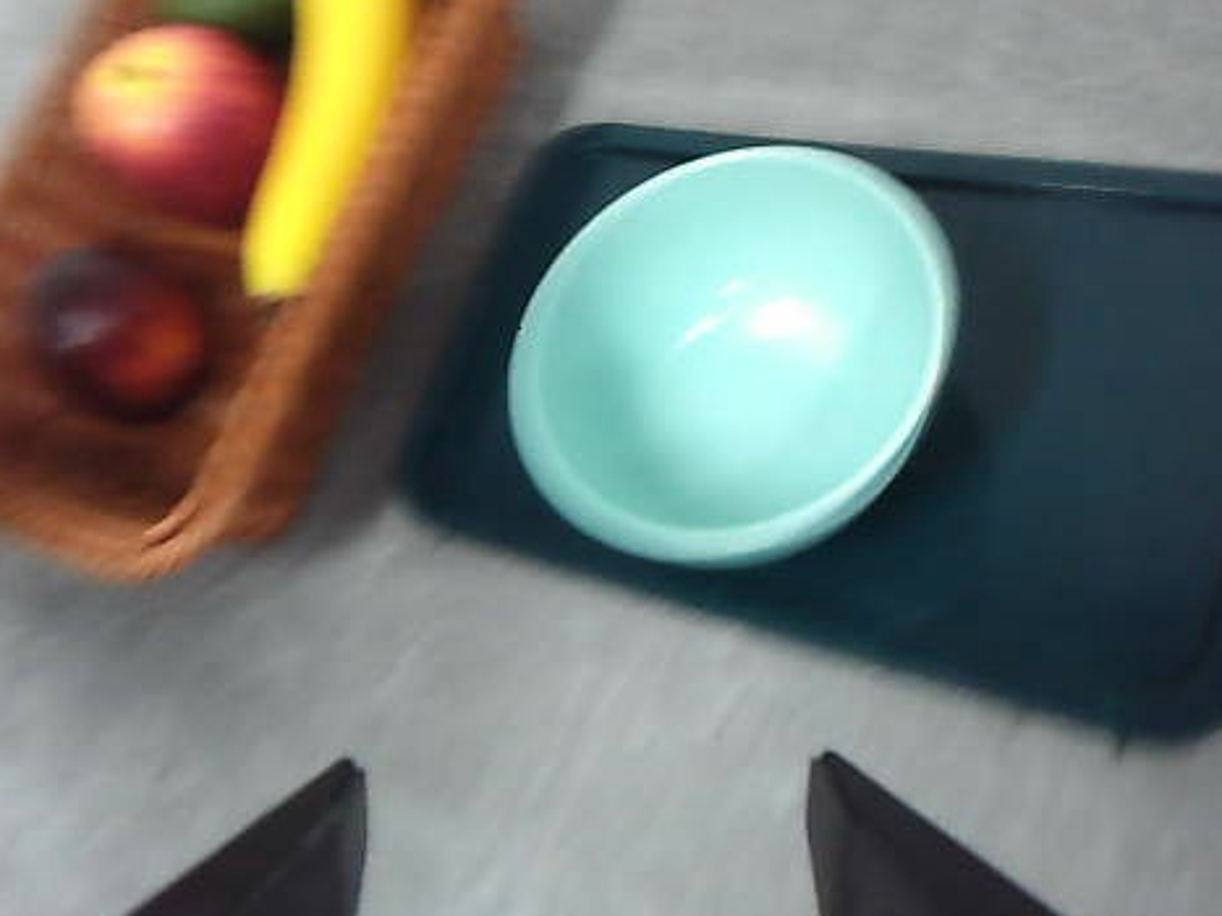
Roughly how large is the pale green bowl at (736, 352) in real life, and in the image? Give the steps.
Physical span ~ 12.6 cm
Opposite edges: (646, 559), (816, 147)
Apparent span = sqrt((816 - 646)**2 + (559 - 147)**2) = 446 px
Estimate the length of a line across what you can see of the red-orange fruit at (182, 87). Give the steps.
Physical span ~ 6.7 cm
Opposite edges: (141, 197), (205, 28)
Apparent span = sqrt((205 - 141)**2 + (197 - 28)**2) = 181 px
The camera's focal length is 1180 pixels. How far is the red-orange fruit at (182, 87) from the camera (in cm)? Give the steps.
Distance from the camera = focal length * physical span / apparent span = 1180 * 6.7 / 181 = 43.7 cm
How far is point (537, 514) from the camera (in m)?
0.389
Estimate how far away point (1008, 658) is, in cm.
31.5
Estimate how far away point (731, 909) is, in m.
0.321
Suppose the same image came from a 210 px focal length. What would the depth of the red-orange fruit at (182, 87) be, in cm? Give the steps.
Distance from the camera = focal length * physical span / apparent span = 210 * 6.7 / 181 = 7.8 cm
